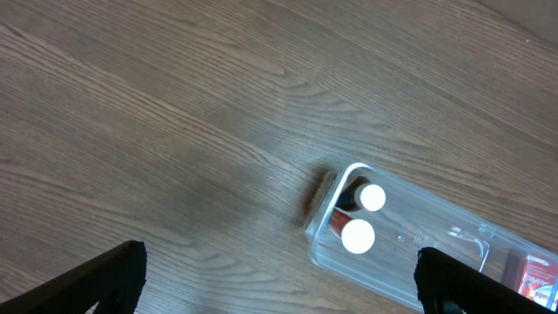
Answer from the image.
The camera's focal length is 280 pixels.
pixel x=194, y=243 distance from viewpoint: 40.1 cm.
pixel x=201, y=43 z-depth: 40.8 cm.
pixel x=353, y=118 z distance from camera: 43.3 cm.
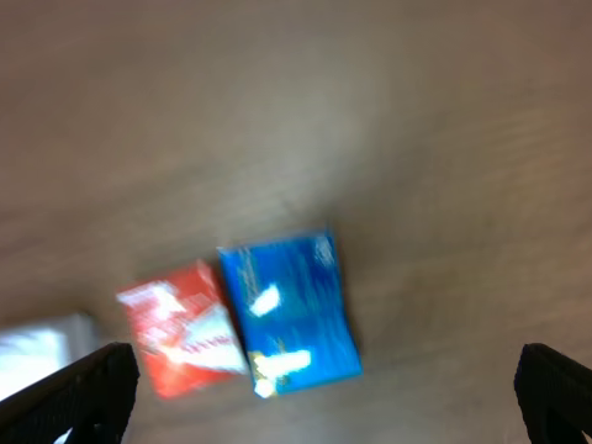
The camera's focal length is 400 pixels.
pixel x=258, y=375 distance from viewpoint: 29.9 cm.
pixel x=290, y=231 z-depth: 32.2 cm.
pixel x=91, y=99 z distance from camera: 32.4 cm.
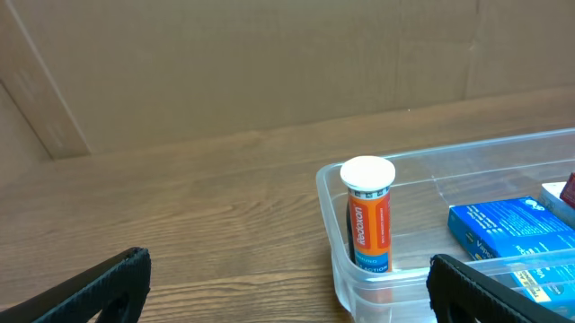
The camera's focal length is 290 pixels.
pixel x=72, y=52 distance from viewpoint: 53.6 cm.
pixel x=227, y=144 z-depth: 58.3 cm.
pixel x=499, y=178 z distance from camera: 28.5 cm.
